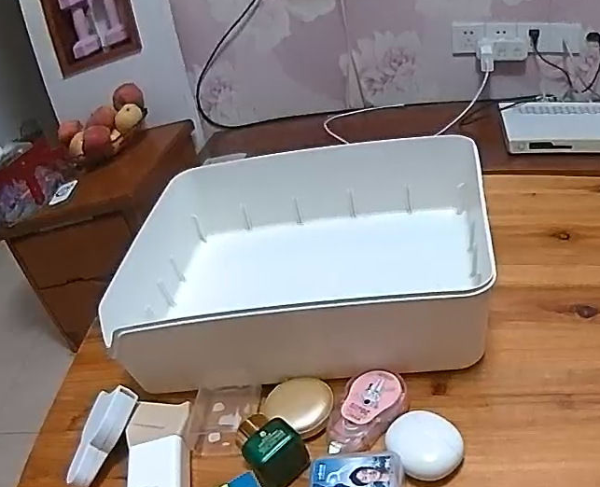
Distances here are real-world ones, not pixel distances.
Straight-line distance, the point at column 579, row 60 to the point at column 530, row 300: 116.7 centimetres.
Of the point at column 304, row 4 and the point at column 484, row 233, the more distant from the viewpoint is the point at column 304, row 4.
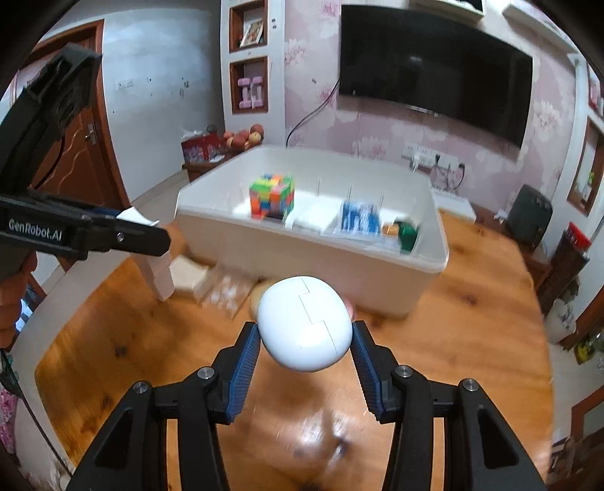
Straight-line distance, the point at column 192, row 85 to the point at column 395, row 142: 217.4 centimetres.
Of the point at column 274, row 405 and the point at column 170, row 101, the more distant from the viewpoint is the point at column 170, row 101.
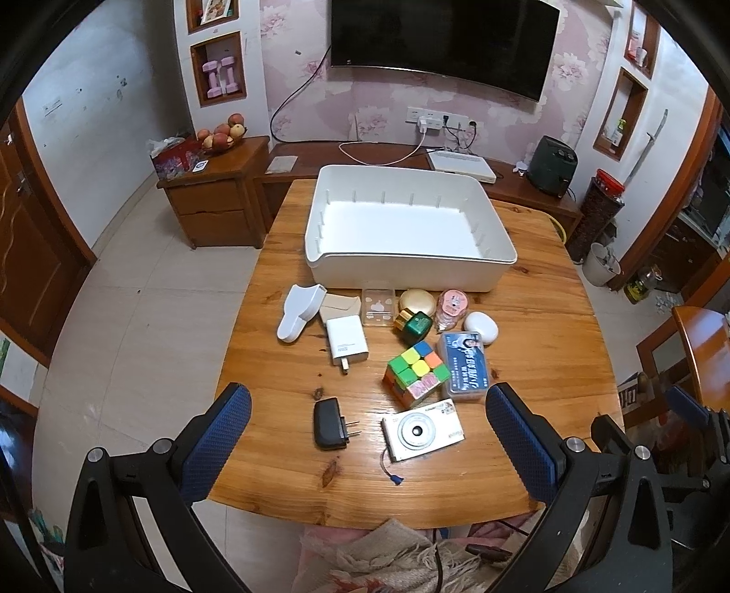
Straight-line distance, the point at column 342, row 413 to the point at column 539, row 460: 28.3 centimetres.
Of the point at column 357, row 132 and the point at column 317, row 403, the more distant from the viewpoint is the point at column 357, row 132.
